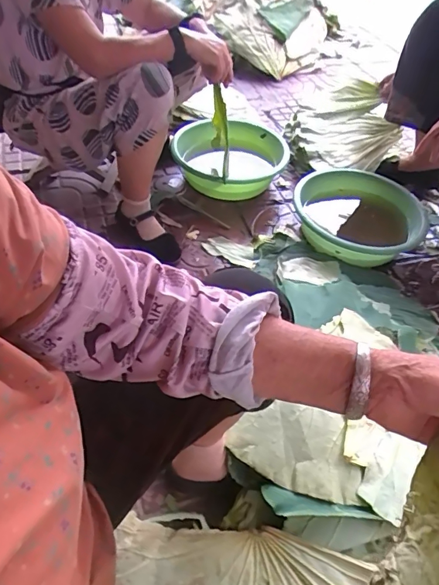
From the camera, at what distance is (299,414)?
70.5cm

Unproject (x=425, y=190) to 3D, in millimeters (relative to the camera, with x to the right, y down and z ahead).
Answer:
(676, -335, 1423)

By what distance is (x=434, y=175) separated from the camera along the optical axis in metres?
1.446

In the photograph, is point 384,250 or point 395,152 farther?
point 395,152

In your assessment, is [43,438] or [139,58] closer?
[43,438]

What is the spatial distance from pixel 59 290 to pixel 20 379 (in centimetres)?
6.4

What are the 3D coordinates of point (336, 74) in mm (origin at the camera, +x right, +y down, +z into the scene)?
(548, -1018, 2027)

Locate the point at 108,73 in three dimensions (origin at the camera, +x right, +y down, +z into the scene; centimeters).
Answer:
(-22.5, -44.5, 88.1)

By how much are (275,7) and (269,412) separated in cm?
202.8

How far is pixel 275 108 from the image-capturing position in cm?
172.7

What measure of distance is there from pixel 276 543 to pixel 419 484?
343 millimetres

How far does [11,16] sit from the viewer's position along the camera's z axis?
885 mm

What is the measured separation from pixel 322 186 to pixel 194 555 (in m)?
1.039

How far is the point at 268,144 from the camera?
53.84 inches

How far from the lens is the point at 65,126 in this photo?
1008 mm

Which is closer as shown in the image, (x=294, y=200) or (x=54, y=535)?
(x=54, y=535)

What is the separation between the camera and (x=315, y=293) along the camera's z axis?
0.975 meters

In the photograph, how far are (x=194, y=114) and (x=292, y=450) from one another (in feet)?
4.043

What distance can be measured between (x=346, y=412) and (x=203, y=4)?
2.242m

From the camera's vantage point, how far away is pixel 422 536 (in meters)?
0.357

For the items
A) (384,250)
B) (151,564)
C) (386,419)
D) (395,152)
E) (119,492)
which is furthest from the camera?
(395,152)

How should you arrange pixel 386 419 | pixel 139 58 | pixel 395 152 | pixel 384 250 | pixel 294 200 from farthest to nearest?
pixel 395 152 → pixel 294 200 → pixel 384 250 → pixel 139 58 → pixel 386 419

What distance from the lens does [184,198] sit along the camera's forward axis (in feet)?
4.159
